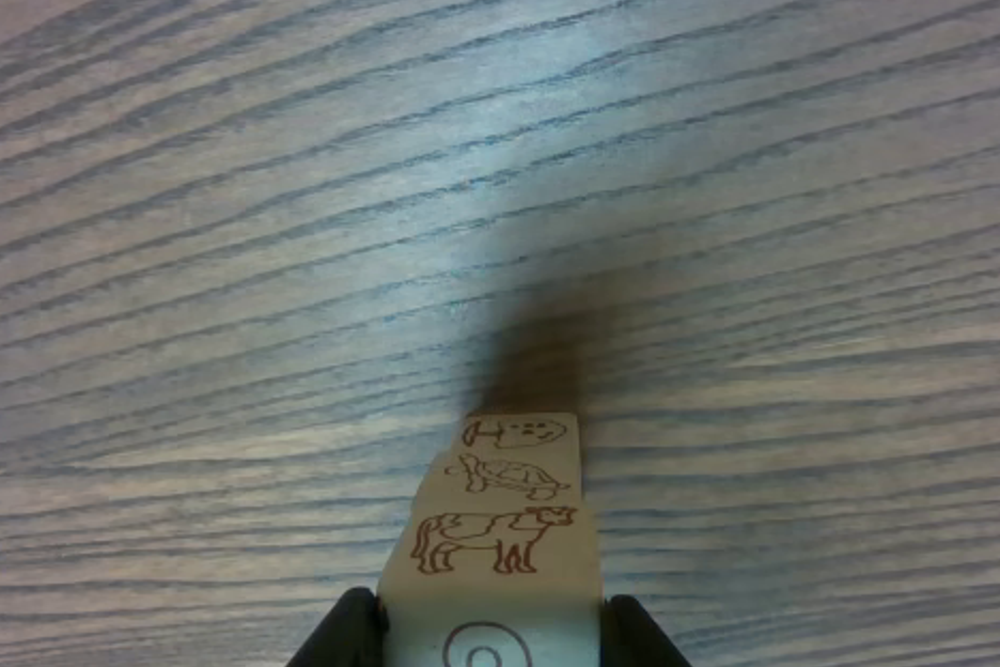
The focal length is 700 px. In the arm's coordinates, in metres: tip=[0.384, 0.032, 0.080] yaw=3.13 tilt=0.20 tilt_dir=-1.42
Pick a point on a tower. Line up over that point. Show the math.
Tower: pixel (520, 450)
Spot straight below the gripper: (511, 631)
Error right in the picture ≈ 0.000 m
Error up in the picture ≈ 0.006 m
Picture right, in the arm's axes = (cos(yaw), sin(yaw)) = (cos(3.13), sin(3.13)) = (-1.000, 0.012)
Picture up, in the arm's axes = (-sin(yaw), cos(yaw)) = (-0.012, -1.000)
Move = error right × picture right + error up × picture up = 0.000 × (-1.000, 0.012) + 0.006 × (-0.012, -1.000) = (0.000, -0.006) m
New position = tip + move = (0.384, 0.032) + (0.000, -0.006) = (0.384, 0.026) m
Length of the move = √(0.000² + (-0.006)²) = 0.006 m
Lined up to begin with (within 0.02 m)? 0.006 < 0.02, so yes
